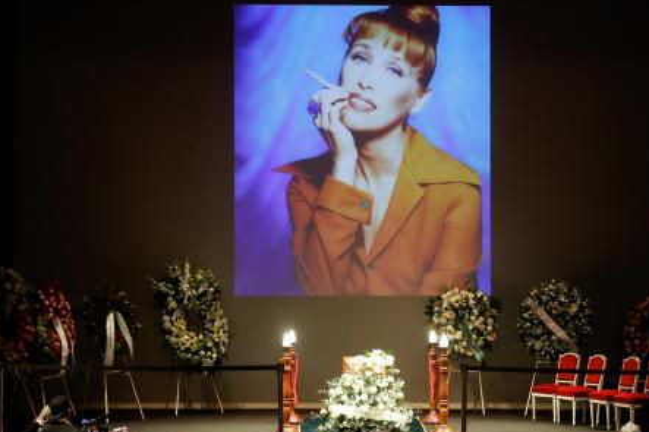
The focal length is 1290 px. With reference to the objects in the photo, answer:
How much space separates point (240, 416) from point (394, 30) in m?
5.10

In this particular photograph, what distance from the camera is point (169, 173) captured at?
16167 millimetres

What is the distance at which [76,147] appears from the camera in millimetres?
16182

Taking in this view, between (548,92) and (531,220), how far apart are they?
5.27ft

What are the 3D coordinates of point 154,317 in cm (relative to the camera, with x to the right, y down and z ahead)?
(-210, 125, 1603)

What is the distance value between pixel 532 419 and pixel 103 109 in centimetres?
649

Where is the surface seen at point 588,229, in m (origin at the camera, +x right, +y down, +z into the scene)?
(3.30, 0.16, 15.99)

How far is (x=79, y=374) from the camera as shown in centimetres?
1591

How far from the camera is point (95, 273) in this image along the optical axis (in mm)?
16128

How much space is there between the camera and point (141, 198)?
1617cm

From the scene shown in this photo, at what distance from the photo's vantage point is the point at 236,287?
1596cm

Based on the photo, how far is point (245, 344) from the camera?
1593 centimetres

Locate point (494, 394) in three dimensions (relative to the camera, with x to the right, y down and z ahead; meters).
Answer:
(2.11, 2.22, 15.84)

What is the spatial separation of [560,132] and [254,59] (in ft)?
12.9

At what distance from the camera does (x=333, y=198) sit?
1596 cm

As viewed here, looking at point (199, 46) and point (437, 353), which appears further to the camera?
point (199, 46)

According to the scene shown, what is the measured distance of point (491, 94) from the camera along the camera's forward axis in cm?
1604

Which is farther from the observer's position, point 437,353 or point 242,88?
point 242,88

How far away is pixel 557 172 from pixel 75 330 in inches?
244

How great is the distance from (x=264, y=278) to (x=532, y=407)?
3.64m
